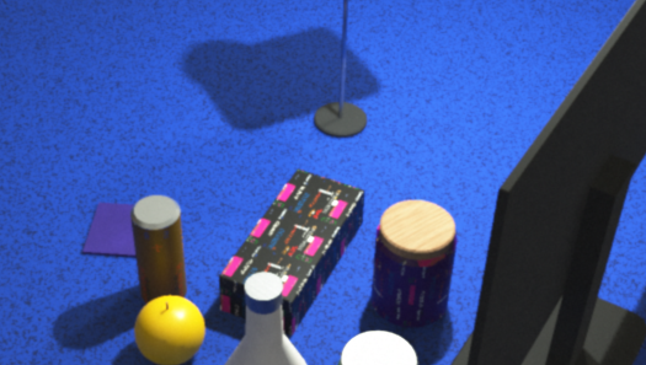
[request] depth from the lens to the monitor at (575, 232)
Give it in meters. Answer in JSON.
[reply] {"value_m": 1.03}
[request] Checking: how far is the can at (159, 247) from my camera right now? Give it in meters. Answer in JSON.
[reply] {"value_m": 1.17}
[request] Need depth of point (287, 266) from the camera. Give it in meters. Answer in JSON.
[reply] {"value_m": 1.22}
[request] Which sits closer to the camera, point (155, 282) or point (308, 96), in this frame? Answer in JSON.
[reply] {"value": "point (155, 282)"}
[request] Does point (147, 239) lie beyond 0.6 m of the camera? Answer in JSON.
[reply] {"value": true}
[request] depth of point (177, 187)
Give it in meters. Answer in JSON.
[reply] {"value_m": 1.40}
